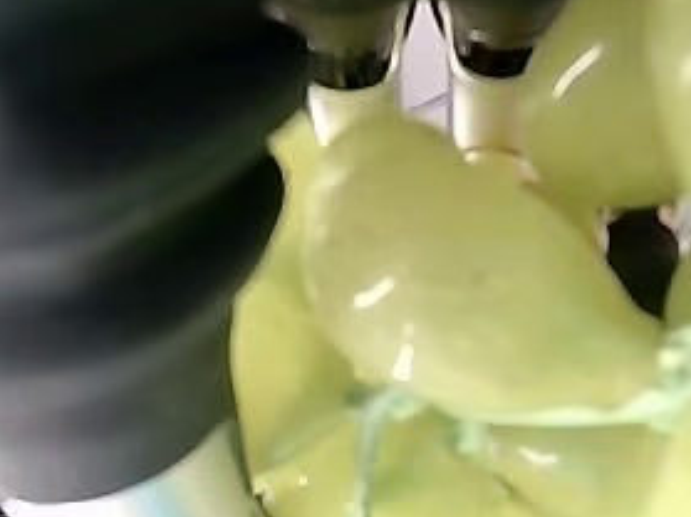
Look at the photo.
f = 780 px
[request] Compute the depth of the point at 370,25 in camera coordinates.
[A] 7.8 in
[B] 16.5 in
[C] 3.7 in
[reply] C
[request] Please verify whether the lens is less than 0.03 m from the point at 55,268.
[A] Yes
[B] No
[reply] B
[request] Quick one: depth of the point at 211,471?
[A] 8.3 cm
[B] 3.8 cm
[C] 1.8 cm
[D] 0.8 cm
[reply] A
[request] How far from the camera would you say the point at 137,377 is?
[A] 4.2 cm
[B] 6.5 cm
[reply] B
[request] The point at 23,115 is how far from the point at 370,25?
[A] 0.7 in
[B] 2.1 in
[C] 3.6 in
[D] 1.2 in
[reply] B
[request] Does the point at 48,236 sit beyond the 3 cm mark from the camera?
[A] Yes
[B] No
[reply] A
